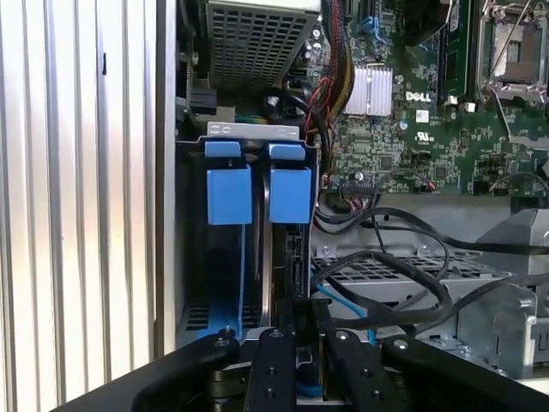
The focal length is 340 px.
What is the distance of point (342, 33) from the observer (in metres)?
0.230

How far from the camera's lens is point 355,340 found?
0.103 meters

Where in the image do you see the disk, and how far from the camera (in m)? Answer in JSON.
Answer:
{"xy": [290, 196], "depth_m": 0.165}

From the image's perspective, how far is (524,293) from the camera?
19.5 cm

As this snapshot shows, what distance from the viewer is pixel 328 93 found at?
0.236 metres

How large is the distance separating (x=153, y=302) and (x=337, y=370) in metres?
0.261

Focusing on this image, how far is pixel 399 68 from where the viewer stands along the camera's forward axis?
31.3cm

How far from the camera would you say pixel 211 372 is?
0.097 metres

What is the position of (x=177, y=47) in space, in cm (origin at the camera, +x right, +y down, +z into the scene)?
(-4.4, -7.3, 15.2)

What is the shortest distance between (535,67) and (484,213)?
0.499 feet

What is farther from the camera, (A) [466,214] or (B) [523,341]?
(A) [466,214]

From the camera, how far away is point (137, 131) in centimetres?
30.4

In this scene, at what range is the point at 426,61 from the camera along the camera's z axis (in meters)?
0.318

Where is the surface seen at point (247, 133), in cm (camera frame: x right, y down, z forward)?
(-1.2, -3.6, 16.0)

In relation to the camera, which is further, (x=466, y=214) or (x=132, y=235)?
(x=466, y=214)

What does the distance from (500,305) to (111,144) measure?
0.323 m

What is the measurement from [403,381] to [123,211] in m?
0.275

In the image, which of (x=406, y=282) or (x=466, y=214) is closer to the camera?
(x=406, y=282)
